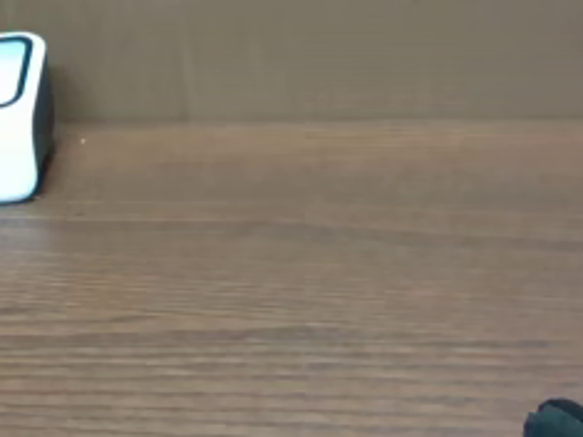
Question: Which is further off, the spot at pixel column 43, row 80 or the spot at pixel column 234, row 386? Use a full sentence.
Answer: In this photo, of the spot at pixel column 43, row 80 and the spot at pixel column 234, row 386, the more distant one is the spot at pixel column 43, row 80.

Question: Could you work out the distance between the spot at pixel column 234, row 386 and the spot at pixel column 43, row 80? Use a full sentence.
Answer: A straight line from the spot at pixel column 234, row 386 to the spot at pixel column 43, row 80 would be 296 millimeters long.

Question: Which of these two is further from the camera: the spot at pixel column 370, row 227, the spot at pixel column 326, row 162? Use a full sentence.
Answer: Between the spot at pixel column 370, row 227 and the spot at pixel column 326, row 162, the more distant from the lens is the spot at pixel column 326, row 162.

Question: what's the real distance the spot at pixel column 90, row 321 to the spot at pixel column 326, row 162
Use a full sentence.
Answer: The distance of the spot at pixel column 90, row 321 from the spot at pixel column 326, row 162 is about 223 millimeters.

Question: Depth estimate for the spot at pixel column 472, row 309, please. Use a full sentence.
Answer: The spot at pixel column 472, row 309 lies at roughly 432 millimeters from the camera.

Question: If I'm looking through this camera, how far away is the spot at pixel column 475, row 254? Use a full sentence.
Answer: The camera is separated from the spot at pixel column 475, row 254 by 475 millimeters.

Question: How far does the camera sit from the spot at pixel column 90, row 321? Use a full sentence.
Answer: The estimated depth of the spot at pixel column 90, row 321 from the camera is 427 millimeters.

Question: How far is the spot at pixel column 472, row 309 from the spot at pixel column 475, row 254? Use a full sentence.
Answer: The segment joining the spot at pixel column 472, row 309 and the spot at pixel column 475, row 254 has a length of 51 millimeters.

